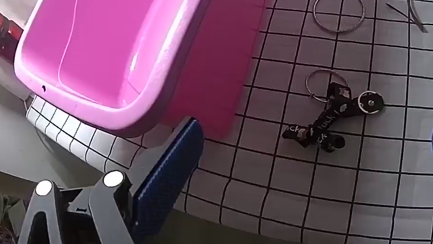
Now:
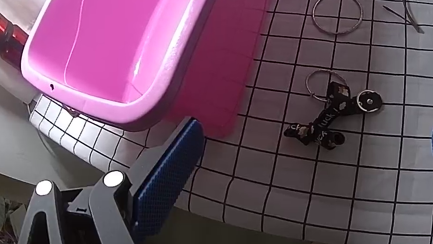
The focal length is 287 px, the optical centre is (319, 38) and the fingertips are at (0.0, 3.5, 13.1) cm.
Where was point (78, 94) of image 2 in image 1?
[69, 97]
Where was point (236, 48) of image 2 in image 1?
[235, 45]
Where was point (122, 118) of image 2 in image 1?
[115, 124]
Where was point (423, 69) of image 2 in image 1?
[426, 70]
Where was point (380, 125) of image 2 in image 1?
[381, 127]
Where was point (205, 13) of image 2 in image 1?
[202, 9]
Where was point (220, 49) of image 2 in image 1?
[217, 48]
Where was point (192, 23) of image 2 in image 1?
[186, 21]
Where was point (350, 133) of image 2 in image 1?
[351, 135]
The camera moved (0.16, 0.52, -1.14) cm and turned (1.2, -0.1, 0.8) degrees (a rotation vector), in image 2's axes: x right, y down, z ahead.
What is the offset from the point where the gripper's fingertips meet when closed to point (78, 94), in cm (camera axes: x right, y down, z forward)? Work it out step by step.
Match in image 1: (69, 97)
Lens distortion: too large to triangulate
Estimated depth ≈ 16.0 cm
Right of the camera ≈ -18.6 cm
Down from the camera ≈ 4.3 cm
From the fingertips = (right, down, depth) - fingertips = (-18.6, 4.3, 16.0) - (0.0, 3.5, 13.1) = (-18.6, 0.8, 2.9) cm
Is that point where the fingertips would close? no
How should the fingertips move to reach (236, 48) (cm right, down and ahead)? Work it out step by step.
Match in image 1: (235, 45)
Lens distortion: small
Corrected for the turn = (235, 45) rotated by (-1.2, 0.1, -0.8) degrees = (236, 52)
Disparity in y = 52 - 48 = 4 px, too small to triangulate
Estimated depth ≈ 31.3 cm
Right of the camera ≈ -9.3 cm
Down from the camera ≈ 1.1 cm
From the fingertips = (right, down, depth) - fingertips = (-9.3, 1.1, 31.3) - (0.0, 3.5, 13.1) = (-9.3, -2.4, 18.2) cm
Is that point where the fingertips would close? no
